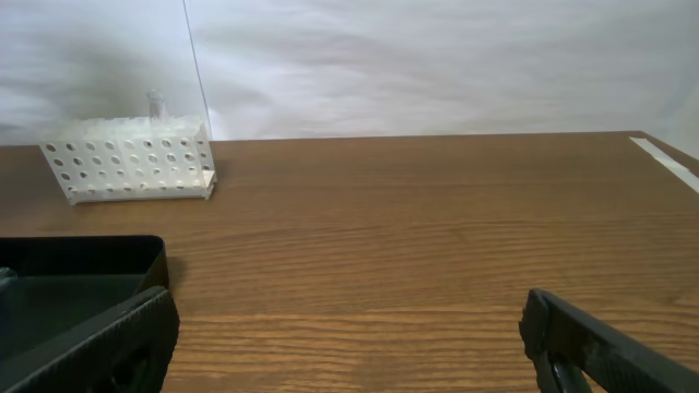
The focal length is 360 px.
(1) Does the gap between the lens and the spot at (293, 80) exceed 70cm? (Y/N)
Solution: N
